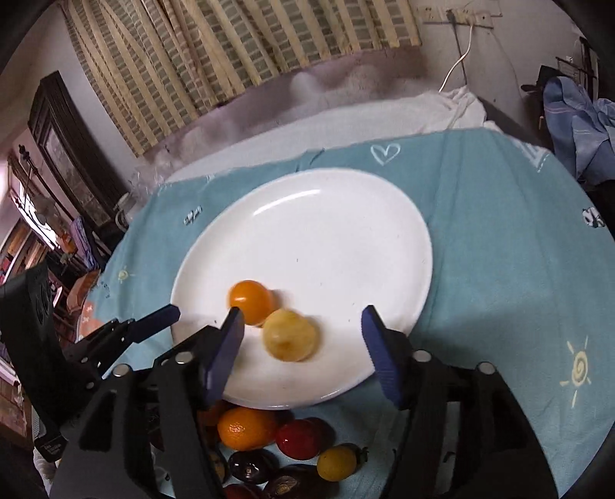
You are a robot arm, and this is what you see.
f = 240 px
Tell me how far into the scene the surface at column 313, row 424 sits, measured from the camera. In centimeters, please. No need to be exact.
12
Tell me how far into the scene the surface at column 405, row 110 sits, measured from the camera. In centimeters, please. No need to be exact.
36
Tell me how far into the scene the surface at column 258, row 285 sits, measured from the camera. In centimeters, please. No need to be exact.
19
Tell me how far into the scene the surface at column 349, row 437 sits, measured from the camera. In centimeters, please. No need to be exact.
12
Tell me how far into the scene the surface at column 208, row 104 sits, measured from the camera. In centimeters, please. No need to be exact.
72
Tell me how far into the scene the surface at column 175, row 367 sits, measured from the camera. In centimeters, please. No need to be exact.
6
